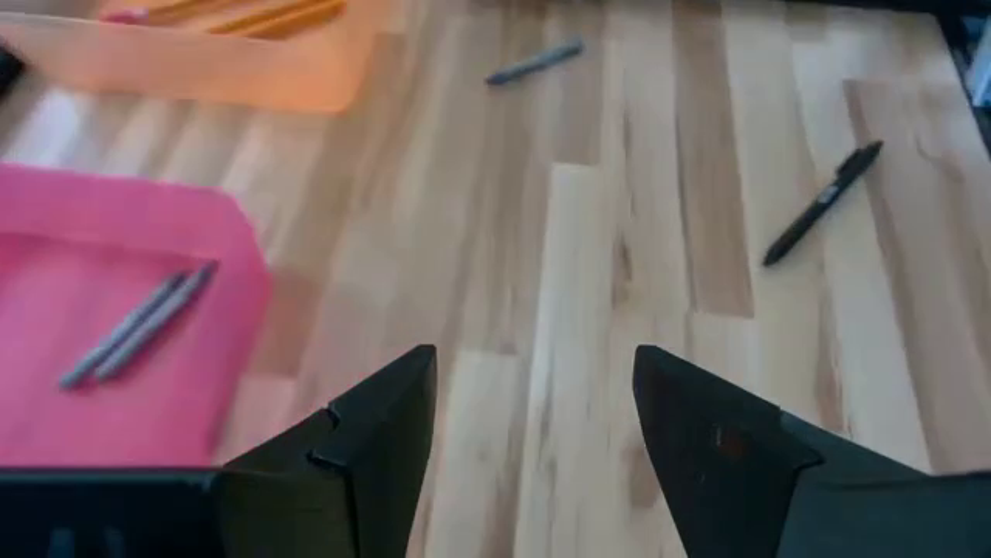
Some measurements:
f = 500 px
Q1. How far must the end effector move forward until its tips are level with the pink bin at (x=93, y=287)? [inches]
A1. 7.5 in.

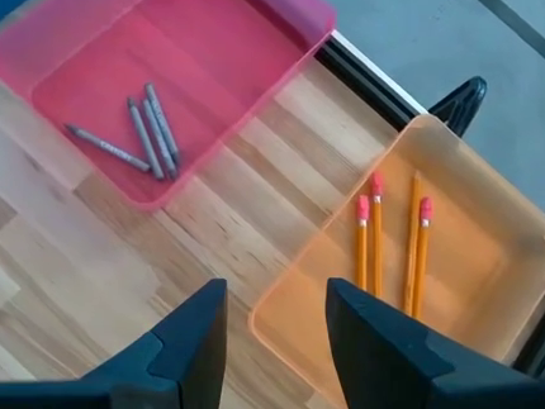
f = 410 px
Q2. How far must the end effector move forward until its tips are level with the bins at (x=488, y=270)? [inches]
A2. 11.2 in.

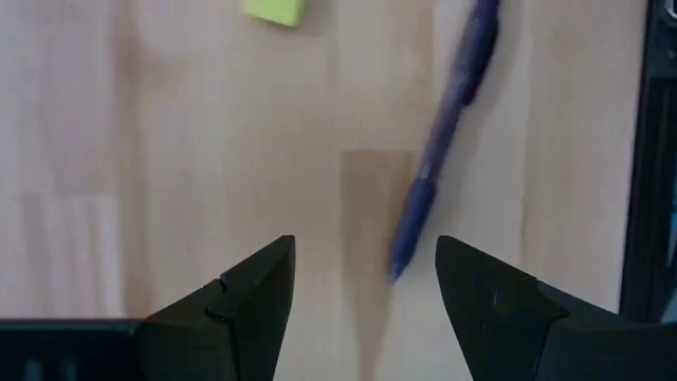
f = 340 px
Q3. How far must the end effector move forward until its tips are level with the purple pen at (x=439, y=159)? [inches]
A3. 1.9 in.

